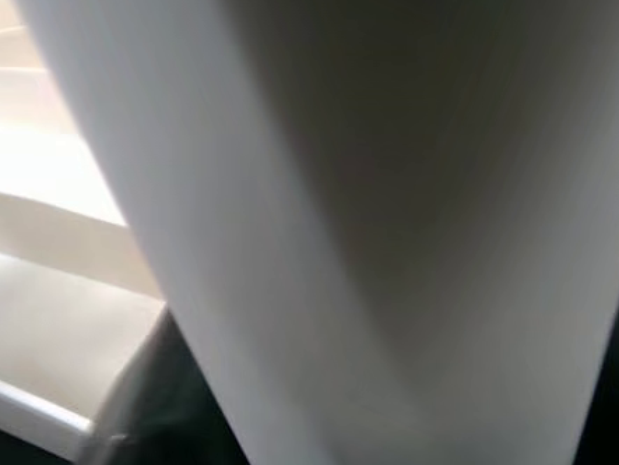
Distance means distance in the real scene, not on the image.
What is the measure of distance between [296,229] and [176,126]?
0.59 inches

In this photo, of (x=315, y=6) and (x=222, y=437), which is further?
(x=222, y=437)

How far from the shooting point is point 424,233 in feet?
0.177

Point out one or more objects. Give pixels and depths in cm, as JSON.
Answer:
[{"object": "leg", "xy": [389, 147], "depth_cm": 4.9}]

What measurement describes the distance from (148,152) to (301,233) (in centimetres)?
1.8

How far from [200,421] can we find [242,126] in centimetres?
3.2

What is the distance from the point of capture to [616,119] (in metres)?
0.051

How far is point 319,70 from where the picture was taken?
4.6 cm

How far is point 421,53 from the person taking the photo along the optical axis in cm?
4.5

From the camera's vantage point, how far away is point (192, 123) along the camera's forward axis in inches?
2.08

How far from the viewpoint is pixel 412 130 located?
49 millimetres

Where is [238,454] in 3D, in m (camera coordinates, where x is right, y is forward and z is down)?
(-0.008, 0.064, 0.024)

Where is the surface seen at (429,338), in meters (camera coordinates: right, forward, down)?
(0.013, 0.061, 0.011)

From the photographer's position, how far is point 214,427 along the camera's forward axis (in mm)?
63

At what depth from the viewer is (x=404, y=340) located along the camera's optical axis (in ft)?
0.199
